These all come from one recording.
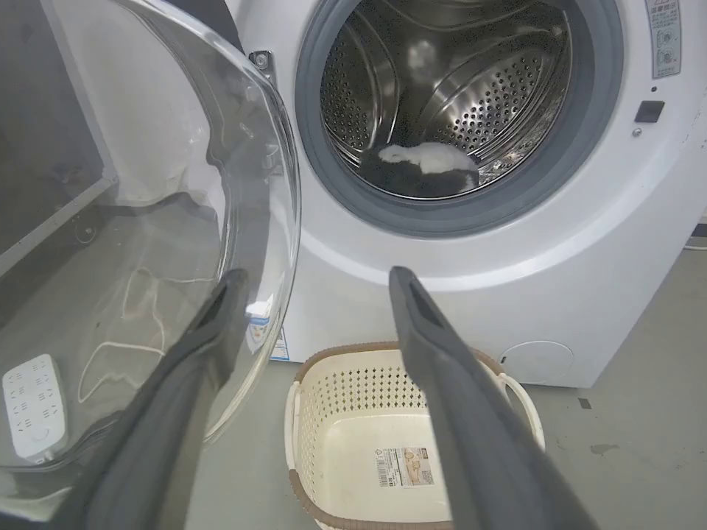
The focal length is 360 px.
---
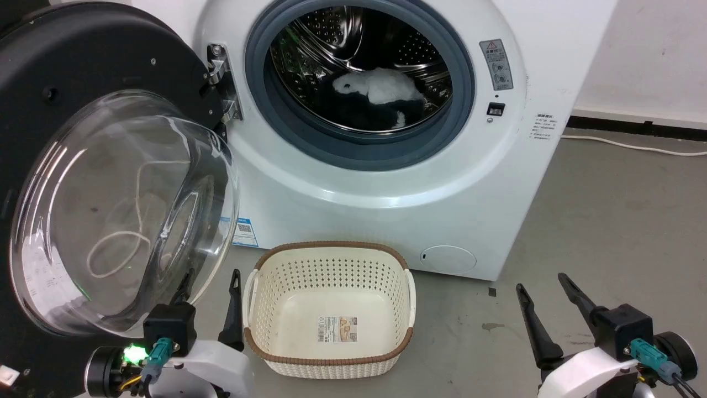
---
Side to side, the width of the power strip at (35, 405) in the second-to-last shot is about 104 millimetres.
